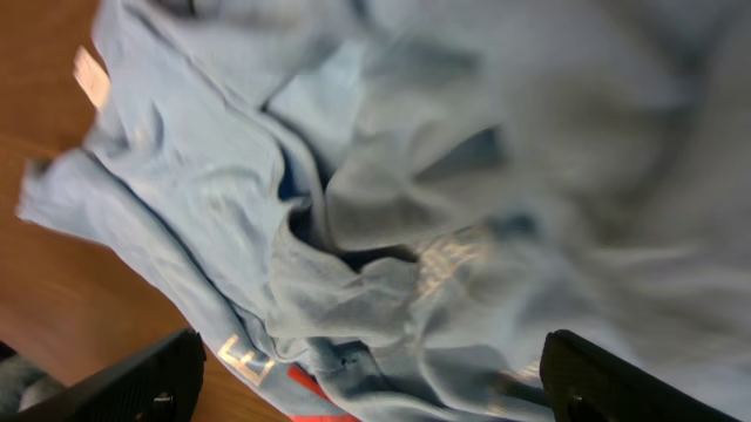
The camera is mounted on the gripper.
Along the approach vector, what's the offset from the TCP to the fabric at column 413, row 182, in mm? No need to be exact. Number only.
64
Is the gripper more to the left than the small white sewn-in label at column 92, row 77 is?
No.
how much do we translate the arm in the plane perpendicular to the gripper's axis to target the fabric at column 413, row 182
Measure in mm. No need to be exact. Number only. Use signs: + is left and down.
[-15, -20]
wrist camera: gripper needs up or down to point at the small white sewn-in label at column 92, row 77?
up
If the gripper moves 82 mm in the direction it points, is it still short of the small white sewn-in label at column 92, row 77, or not?
Yes.
